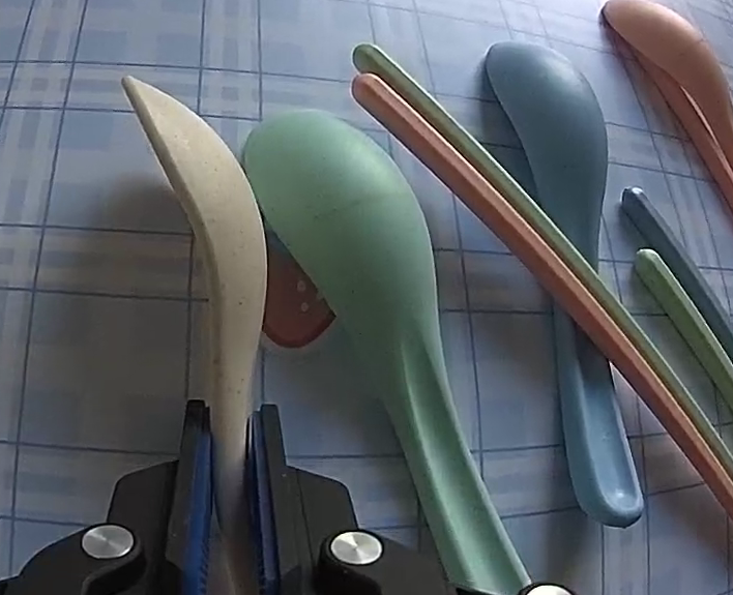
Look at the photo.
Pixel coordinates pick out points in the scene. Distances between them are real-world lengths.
Question: Say how far the spot at pixel (440,359) is from the spot at pixel (375,403).
Answer: Just about 0.017m.

Question: Depth estimate for the spot at pixel (709,574), please.
Answer: Somewhere near 0.153m.

Question: whether the spot at pixel (478,103) is farther from the viewer than the spot at pixel (75,52)
Answer: Yes.

Question: what is distance of the spot at pixel (562,426) to the camera
Answer: Its depth is about 0.154m.

Question: Depth of the spot at pixel (137,47) from the viewer?
Answer: Depth: 0.156m.

Question: How far is the spot at pixel (709,574) to the spot at pixel (75,52)?
Answer: Straight line: 0.232m.

